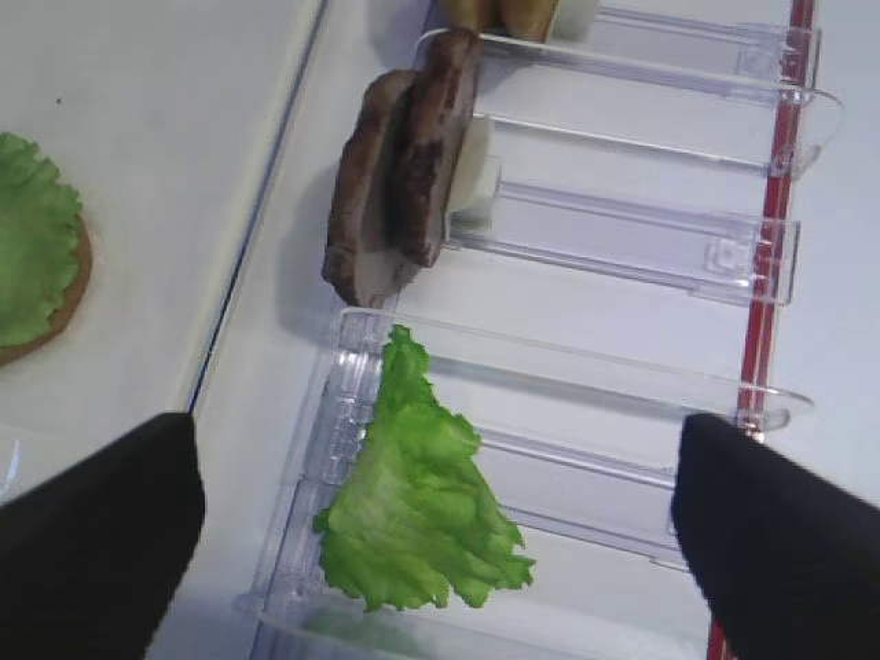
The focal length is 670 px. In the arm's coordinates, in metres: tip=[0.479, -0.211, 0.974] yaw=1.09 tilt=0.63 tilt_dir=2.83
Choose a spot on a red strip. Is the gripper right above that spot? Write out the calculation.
Red strip: pixel (766, 275)
Going straight down, the gripper lands at: (471, 488)
Gap right in the picture ~ 0.123 m
Gap up in the picture ~ 0.091 m
Picture right, in the arm's axes = (cos(yaw), sin(yaw)) = (cos(1.09), sin(1.09)) = (0.462, 0.887)
Picture up, in the arm's axes = (-sin(yaw), cos(yaw)) = (-0.887, 0.462)
Move = gap right * picture right + gap up * picture up = 0.123 * (0.462, 0.887) + 0.091 * (-0.887, 0.462) = (-0.024, 0.151) m
Goal = tip + move = (0.479, -0.211) + (-0.024, 0.151) = (0.455, -0.060) m
Length of the move = sqrt((-0.024)**2 + 0.151**2) = 0.153 m
Lined up (within 0.02 m)? 0.153 >= 0.02, so no
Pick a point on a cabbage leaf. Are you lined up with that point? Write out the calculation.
Cabbage leaf: pixel (420, 510)
Going straight down, the gripper lands at: (471, 488)
Gap right in the picture ~ -0.018 m
Gap up in the picture ~ -0.007 m
Picture right, in the arm's axes = (cos(yaw), sin(yaw)) = (cos(1.09), sin(1.09)) = (0.462, 0.887)
Picture up, in the arm's axes = (-sin(yaw), cos(yaw)) = (-0.887, 0.462)
Move = gap right * picture right + gap up * picture up = -0.018 * (0.462, 0.887) + (-0.007) * (-0.887, 0.462) = (-0.002, -0.019) m
Goal = tip + move = (0.479, -0.211) + (-0.002, -0.019) = (0.477, -0.230) m
Length of the move = sqrt((-0.002)**2 + (-0.019)**2) = 0.019 m
Lined up (within 0.02 m)? 0.019 < 0.02, so yes
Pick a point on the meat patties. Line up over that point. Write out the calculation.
Meat patties: pixel (400, 186)
Going straight down, the gripper lands at: (471, 488)
Gap right in the picture ~ -0.025 m
Gap up in the picture ~ 0.099 m
Picture right, in the arm's axes = (cos(yaw), sin(yaw)) = (cos(1.09), sin(1.09)) = (0.462, 0.887)
Picture up, in the arm's axes = (-sin(yaw), cos(yaw)) = (-0.887, 0.462)
Move = gap right * picture right + gap up * picture up = -0.025 * (0.462, 0.887) + 0.099 * (-0.887, 0.462) = (-0.099, 0.024) m
Goal = tip + move = (0.479, -0.211) + (-0.099, 0.024) = (0.380, -0.187) m
Length of the move = sqrt((-0.099)**2 + 0.024**2) = 0.102 m
Lined up already (within 0.02 m)? 0.102 >= 0.02, so no
